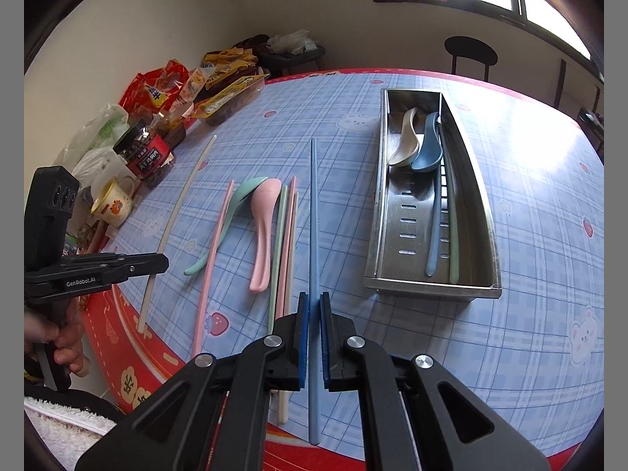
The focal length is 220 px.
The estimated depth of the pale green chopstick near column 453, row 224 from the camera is 0.171 metres.
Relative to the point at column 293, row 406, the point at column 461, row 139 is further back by 0.035 metres.
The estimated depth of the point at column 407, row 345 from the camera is 0.143 metres.
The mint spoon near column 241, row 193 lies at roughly 0.238 metres from the camera.
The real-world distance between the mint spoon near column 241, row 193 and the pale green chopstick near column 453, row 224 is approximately 0.221 metres.
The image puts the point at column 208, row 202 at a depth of 0.292 metres.
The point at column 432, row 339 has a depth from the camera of 0.139 metres.
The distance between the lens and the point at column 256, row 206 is 0.233 metres.
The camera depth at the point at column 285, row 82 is 0.467 metres.
